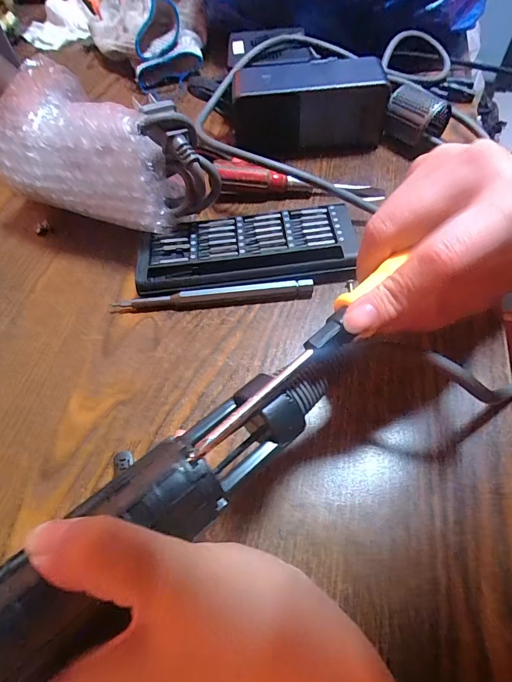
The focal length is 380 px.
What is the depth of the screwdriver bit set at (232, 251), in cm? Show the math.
Edges: (136, 267), (358, 239)
Real size across the view ≈ 16.4 cm
Size in pixels = sqrt((358 - 136)^2 + (267 - 239)^2) = 224 px
Depth = focal length * real size / size in pixels = 380 * 16.4 / 224 = 27.8 cm
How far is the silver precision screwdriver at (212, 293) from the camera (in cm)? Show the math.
Edges: (111, 305), (314, 288)
Real size across the view ≈ 14.0 cm
Size in pixels = sqrt((314 - 111)^2 + (305 - 288)^2) = 204 px
Depth = focal length * real size / size in pixels = 380 * 14.0 / 204 = 26.1 cm
